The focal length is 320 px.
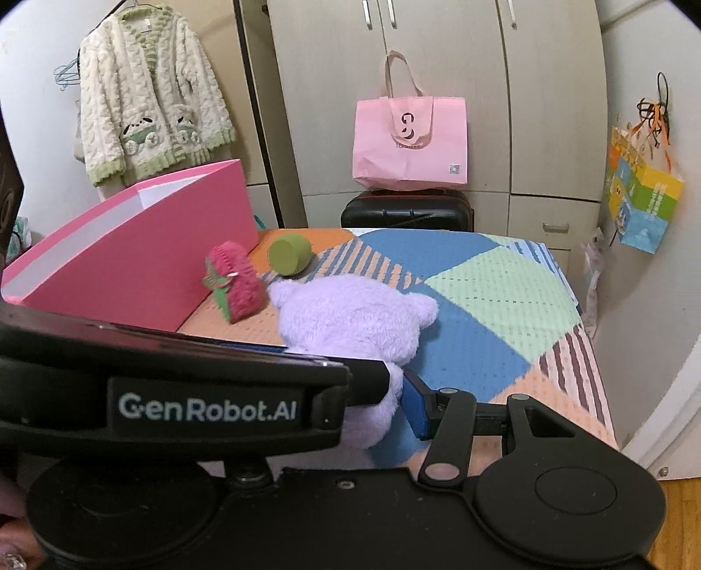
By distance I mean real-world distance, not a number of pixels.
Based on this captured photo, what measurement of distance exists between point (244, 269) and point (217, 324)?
55 millimetres

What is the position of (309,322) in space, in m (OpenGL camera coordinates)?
(-0.016, -0.008, -0.150)

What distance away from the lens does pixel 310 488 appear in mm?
55

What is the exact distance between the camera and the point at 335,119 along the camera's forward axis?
3.009 ft

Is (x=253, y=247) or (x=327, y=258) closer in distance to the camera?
(x=327, y=258)

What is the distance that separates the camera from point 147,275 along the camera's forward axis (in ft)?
0.756

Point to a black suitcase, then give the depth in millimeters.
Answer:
(407, 214), 824 millimeters

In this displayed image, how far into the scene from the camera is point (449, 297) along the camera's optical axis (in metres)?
0.258

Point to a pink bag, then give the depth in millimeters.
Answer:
[409,142], 798 millimeters

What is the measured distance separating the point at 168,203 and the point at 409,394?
24.7 centimetres

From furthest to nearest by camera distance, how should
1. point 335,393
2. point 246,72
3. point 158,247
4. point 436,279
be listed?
point 246,72, point 436,279, point 158,247, point 335,393

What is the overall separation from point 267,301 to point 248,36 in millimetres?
1212

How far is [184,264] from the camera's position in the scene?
0.274 m

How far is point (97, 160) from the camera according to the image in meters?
0.685

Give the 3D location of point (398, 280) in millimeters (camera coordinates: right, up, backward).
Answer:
(48, 21, -290)

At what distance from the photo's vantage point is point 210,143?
1000mm

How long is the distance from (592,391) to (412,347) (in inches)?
5.11

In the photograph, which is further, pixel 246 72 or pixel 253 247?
pixel 246 72

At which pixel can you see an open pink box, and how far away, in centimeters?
(132,250), 21.1 centimeters

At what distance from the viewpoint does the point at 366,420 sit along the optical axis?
0.399 feet
